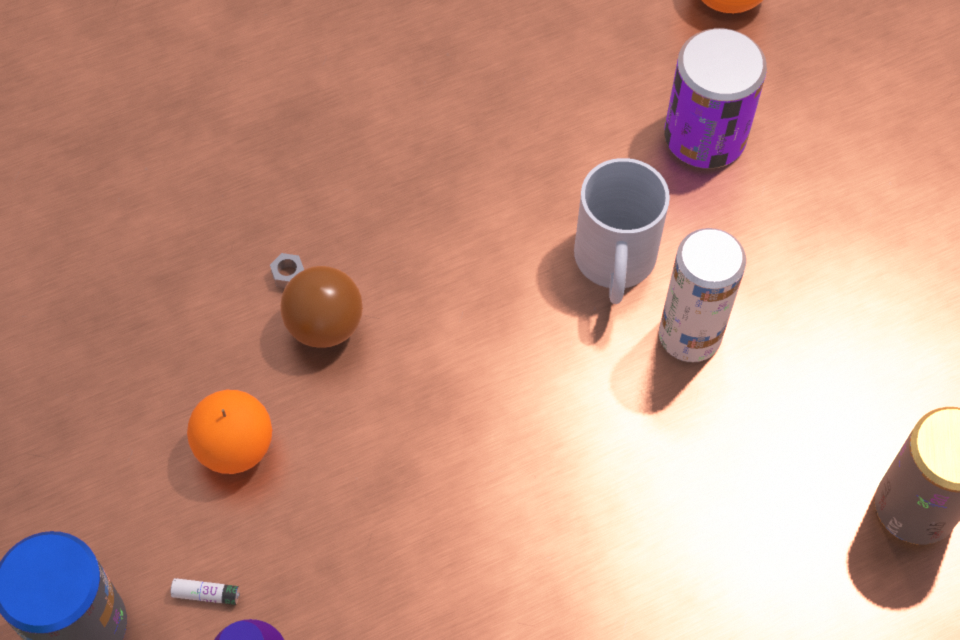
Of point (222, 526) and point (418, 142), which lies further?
point (418, 142)

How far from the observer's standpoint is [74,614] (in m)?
1.09

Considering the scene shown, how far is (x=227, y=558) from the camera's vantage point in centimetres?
122.9

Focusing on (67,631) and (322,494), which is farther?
(322,494)

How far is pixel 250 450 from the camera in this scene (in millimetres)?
1223

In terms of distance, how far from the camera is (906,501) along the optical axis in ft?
3.89

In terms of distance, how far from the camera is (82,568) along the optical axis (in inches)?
43.69

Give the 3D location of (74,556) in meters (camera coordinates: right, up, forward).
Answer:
(-0.284, -0.166, 1.114)

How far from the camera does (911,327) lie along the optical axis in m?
1.33

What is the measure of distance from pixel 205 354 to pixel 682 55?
0.47m

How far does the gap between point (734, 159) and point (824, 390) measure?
22.8 centimetres

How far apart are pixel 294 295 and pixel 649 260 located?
0.968ft

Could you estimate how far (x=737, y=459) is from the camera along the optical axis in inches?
50.05

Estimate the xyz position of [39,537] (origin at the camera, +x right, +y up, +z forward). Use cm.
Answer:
(-31.0, -15.3, 112.0)

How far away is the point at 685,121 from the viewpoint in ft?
4.43

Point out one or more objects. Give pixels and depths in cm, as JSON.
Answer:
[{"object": "mug", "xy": [622, 207], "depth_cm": 135.6}, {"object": "can", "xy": [59, 591], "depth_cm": 110.2}]

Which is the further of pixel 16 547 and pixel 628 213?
pixel 628 213

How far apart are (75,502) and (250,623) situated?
245 millimetres
